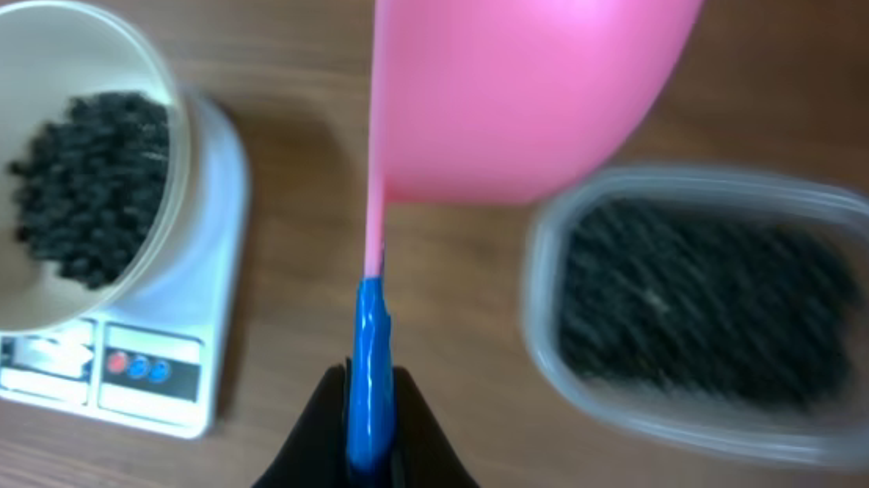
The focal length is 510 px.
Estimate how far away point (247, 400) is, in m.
0.319
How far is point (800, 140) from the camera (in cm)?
29.2
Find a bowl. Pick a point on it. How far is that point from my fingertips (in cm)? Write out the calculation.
Where the fingertips would meet: at (368, 391), depth ≈ 9.5 cm
Bowl: at (825, 438), depth ≈ 21.1 cm
Ahead = object depth − fingertip depth = 21.1 − 9.5 = 11.6 cm
Right of the fingertips ≈ 19.1 cm
Down from the fingertips ≈ 6.3 cm
Distance = √(ahead² + right² + down²) = √(11.6² + 19.1² + 6.3²) = 23.2 cm
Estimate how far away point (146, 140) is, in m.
0.304
